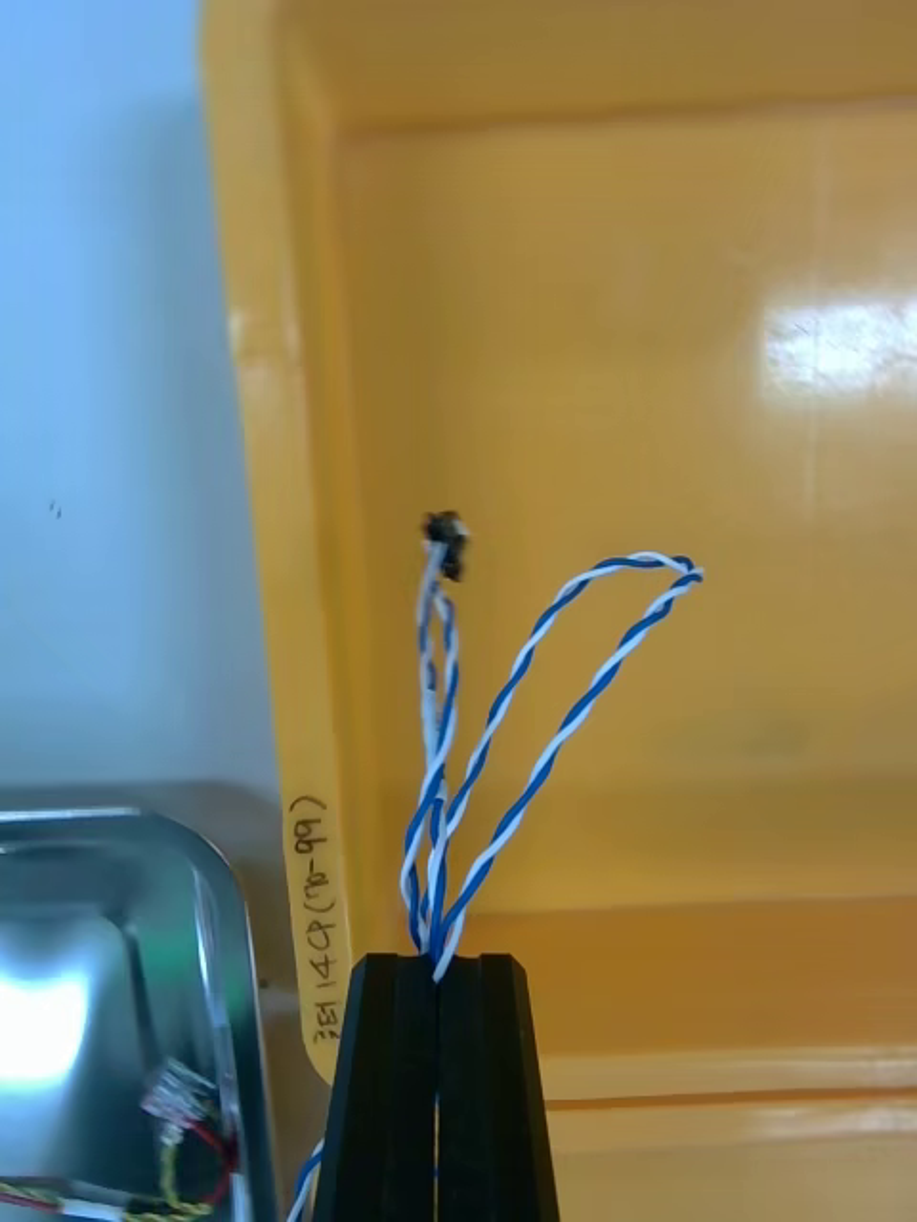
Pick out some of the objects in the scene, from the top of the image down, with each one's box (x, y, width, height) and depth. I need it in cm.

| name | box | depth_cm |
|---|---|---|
| yellow plastic tray | [204, 0, 713, 1222] | 23.5 |
| silver metal tray | [0, 811, 277, 411] | 28.3 |

